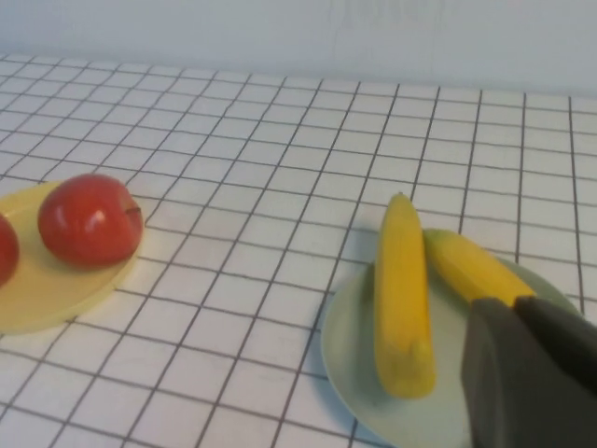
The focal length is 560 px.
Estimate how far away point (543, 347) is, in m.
0.10
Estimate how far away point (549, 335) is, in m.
0.10
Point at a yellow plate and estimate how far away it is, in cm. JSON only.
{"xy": [47, 293], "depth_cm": 49.2}
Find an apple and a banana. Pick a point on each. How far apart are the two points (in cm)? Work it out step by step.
Apple: pixel (90, 219), depth ≈ 46.1 cm
Banana: pixel (405, 361), depth ≈ 33.7 cm
Gap in the image plane ≈ 24.8 cm
Depth gap = 46.1 - 33.7 = 12.4 cm
Total distance = √(gap in the image plane² + depth gap²) = √(24.8² + 12.4²) = 27.7 cm
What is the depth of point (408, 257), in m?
0.42
